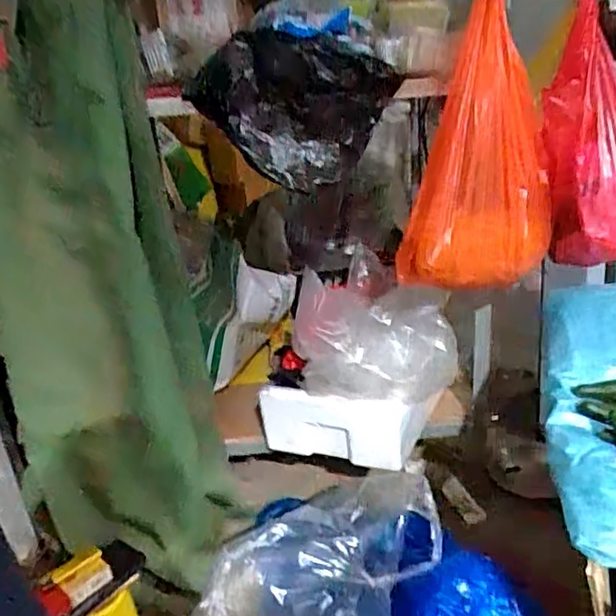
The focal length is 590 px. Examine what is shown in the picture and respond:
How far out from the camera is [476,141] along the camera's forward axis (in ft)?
2.84

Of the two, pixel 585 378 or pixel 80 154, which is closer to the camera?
pixel 585 378

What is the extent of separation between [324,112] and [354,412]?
50.5 centimetres

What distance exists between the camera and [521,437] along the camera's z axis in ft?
4.30

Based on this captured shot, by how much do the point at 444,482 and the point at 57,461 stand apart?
0.75 metres

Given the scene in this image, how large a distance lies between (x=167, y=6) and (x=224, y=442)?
886mm

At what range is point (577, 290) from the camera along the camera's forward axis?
94.3 centimetres

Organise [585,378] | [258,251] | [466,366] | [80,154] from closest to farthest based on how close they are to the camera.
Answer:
1. [585,378]
2. [80,154]
3. [466,366]
4. [258,251]

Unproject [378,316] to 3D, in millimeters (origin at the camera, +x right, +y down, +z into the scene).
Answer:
(119, 14, 984)

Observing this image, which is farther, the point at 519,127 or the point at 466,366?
the point at 466,366

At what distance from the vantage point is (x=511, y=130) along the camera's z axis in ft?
2.85

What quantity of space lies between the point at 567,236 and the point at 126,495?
83.3 cm

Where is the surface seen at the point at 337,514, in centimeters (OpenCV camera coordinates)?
(4.7, 33.3, 94.3)

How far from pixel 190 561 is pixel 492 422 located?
2.518ft

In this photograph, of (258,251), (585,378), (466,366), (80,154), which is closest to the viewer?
(585,378)

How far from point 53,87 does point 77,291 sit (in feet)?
1.06

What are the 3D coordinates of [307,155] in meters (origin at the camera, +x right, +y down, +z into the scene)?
(-0.001, -0.258, 0.989)

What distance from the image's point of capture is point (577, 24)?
0.80 meters

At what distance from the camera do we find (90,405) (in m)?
1.01

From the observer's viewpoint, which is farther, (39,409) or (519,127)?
(39,409)

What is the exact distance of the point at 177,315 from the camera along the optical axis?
1.02m

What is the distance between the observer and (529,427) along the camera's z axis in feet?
4.41

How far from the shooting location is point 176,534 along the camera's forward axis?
1015 millimetres
